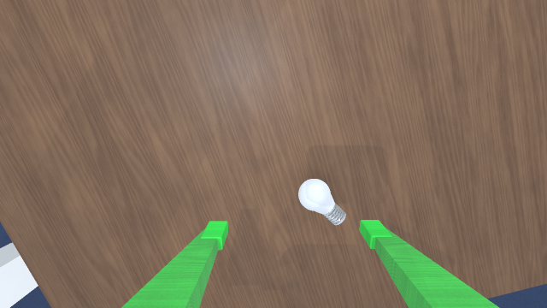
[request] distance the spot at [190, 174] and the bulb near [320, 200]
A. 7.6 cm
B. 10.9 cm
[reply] B
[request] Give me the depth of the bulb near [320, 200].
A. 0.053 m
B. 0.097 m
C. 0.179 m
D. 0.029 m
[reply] C
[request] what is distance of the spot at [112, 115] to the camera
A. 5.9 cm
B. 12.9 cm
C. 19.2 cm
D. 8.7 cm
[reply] C
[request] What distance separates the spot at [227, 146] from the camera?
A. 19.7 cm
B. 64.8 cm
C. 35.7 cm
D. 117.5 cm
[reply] A
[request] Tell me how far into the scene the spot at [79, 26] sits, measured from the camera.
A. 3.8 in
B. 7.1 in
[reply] B
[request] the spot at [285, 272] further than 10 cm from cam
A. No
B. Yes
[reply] B
